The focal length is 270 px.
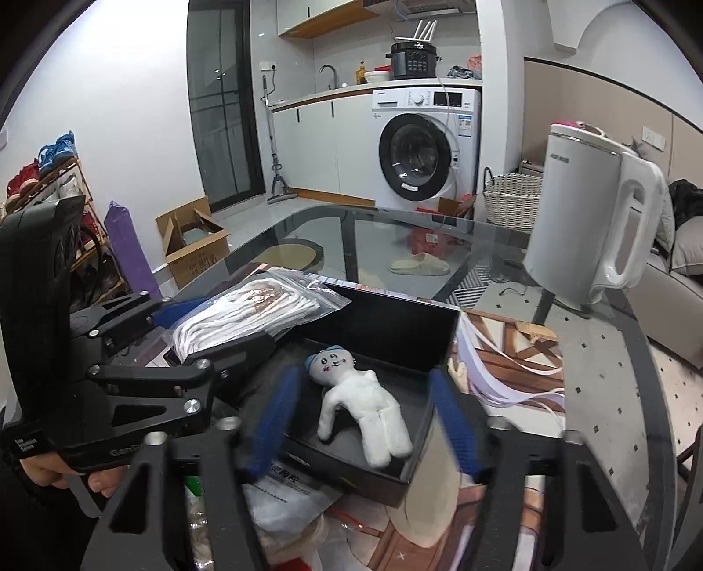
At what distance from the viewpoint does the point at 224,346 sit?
0.408 ft

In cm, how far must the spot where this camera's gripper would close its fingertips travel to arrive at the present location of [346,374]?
6.7

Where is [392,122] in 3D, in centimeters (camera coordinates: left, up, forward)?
(-14.8, 95.3, 117.1)

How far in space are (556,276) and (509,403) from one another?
0.699 ft

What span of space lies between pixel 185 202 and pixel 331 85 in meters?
1.71

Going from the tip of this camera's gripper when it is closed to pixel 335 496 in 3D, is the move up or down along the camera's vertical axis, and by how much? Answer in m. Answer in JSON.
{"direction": "down", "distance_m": 0.083}

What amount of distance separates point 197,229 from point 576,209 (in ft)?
4.58

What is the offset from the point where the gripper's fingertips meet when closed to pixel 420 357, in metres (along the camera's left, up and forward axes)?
(-0.043, -0.005, 0.078)

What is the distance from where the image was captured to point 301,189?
2.15 metres

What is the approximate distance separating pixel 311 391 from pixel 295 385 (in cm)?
11.1

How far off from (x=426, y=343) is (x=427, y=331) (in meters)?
0.01

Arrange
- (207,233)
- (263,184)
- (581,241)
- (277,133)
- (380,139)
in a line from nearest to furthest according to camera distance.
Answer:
(581,241) → (207,233) → (380,139) → (277,133) → (263,184)

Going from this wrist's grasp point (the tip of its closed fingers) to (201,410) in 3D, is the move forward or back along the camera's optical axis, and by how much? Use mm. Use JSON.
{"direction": "back", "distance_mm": 43}

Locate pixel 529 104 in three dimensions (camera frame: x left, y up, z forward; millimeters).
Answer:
(-1004, 1221, 1061)

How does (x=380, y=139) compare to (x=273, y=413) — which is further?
(x=380, y=139)

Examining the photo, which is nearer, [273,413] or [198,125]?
[273,413]

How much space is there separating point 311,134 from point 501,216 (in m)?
1.56

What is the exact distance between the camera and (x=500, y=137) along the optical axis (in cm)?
95.4

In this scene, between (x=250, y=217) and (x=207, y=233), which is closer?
(x=207, y=233)

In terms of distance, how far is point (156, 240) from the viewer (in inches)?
44.87

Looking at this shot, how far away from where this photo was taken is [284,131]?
1.88m

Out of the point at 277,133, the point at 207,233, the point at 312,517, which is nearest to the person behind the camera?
the point at 312,517

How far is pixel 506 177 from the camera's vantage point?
1005 mm

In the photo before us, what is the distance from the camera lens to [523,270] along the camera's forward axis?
14.53 inches

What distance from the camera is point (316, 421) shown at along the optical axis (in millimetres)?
191

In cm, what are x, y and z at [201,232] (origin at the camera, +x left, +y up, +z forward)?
(78.5, 35.0, 110.3)

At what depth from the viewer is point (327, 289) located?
0.20 meters
